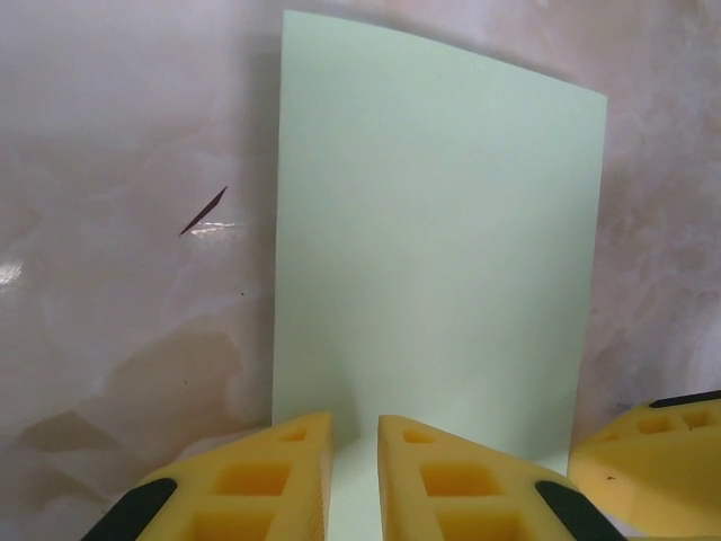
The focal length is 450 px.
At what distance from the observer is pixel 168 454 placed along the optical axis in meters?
0.090

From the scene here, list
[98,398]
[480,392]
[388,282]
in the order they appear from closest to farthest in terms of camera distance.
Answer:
[98,398] < [388,282] < [480,392]

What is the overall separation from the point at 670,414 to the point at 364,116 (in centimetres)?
12.3

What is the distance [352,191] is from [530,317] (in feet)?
0.237

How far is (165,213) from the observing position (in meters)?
0.085

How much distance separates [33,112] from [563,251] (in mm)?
139

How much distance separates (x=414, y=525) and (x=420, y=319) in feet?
0.208

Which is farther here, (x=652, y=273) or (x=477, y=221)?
(x=652, y=273)

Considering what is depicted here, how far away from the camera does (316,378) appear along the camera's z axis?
0.335ft

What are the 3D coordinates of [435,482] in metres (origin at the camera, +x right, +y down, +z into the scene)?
(0.013, 0.034, 0.072)

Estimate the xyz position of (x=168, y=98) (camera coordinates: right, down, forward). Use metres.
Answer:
(-0.035, -0.033, 0.083)

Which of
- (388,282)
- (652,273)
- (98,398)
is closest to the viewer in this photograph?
(98,398)

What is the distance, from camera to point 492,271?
12.5cm

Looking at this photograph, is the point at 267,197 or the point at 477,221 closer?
the point at 267,197

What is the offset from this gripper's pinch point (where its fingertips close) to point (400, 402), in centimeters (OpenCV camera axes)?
(1.1, -0.1, 2.0)

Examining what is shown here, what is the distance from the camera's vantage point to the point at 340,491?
10.9 centimetres

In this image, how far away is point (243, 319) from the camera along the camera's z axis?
0.310 feet

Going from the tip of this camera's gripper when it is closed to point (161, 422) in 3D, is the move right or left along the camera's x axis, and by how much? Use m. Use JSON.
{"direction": "left", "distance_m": 0.040}

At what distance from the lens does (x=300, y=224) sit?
3.78 inches

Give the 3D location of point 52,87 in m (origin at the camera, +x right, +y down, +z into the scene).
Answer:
(-0.051, -0.032, 0.074)

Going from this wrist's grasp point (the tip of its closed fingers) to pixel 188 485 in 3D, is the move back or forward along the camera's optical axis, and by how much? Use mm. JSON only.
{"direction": "back", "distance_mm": 31}

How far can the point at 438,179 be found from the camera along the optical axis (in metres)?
0.111

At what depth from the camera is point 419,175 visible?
0.108 m

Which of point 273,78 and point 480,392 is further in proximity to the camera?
point 480,392

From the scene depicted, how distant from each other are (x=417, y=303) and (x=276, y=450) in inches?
2.10

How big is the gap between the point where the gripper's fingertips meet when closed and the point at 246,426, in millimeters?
25
